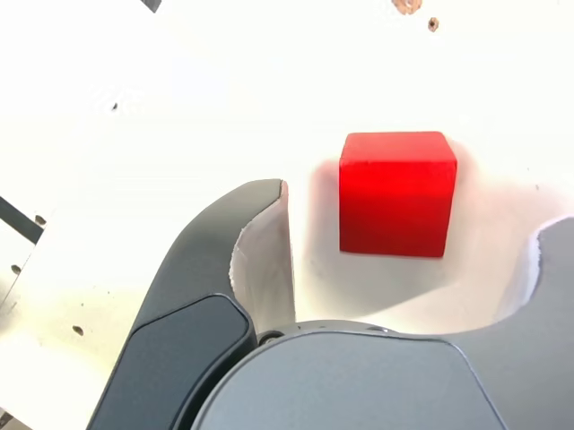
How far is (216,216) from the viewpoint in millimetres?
96

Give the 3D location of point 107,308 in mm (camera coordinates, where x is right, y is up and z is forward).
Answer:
(-133, -70, 261)

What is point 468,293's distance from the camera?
179 millimetres

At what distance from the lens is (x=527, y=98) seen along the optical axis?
0.133 m

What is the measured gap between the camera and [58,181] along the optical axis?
21.3 centimetres

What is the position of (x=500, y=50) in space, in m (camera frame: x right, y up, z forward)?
(0.080, 0.061, 0.129)

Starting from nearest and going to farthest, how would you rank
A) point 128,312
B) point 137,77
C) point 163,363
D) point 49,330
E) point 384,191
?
point 163,363
point 384,191
point 137,77
point 128,312
point 49,330

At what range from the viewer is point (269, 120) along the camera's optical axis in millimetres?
163

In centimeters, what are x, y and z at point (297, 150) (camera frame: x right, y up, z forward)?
(0.6, 3.1, 16.6)

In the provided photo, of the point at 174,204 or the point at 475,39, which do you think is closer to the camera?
the point at 475,39

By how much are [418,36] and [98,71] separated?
0.150m

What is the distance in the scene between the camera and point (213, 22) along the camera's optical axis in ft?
0.490

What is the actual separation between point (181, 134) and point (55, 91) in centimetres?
7.5

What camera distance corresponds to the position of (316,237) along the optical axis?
0.187 metres

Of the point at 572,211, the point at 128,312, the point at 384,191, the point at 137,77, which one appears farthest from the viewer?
the point at 128,312

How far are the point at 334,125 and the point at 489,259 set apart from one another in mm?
99

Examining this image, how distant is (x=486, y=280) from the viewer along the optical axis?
6.82 inches

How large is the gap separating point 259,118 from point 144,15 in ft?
0.223

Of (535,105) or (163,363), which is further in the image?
(535,105)

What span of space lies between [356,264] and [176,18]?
147 mm

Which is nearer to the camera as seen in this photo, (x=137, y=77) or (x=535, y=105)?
(x=535, y=105)

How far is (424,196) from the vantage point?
11.3 cm

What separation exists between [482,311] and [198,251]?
163 mm
